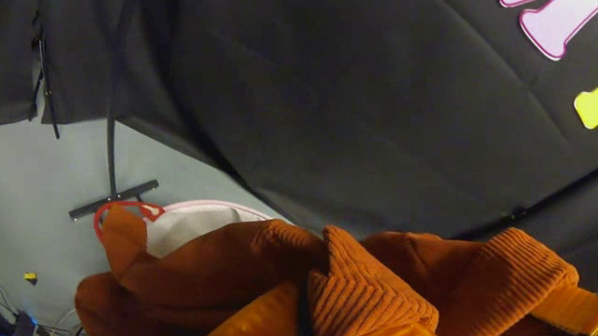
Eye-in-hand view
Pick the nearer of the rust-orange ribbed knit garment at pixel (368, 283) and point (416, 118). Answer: rust-orange ribbed knit garment at pixel (368, 283)
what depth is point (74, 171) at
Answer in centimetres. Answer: 72.3
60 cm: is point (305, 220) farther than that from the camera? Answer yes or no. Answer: Yes.
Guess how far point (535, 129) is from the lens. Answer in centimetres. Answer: 55.6
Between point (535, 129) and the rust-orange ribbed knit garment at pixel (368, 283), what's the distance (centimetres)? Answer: 72.3
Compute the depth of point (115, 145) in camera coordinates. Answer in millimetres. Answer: 836
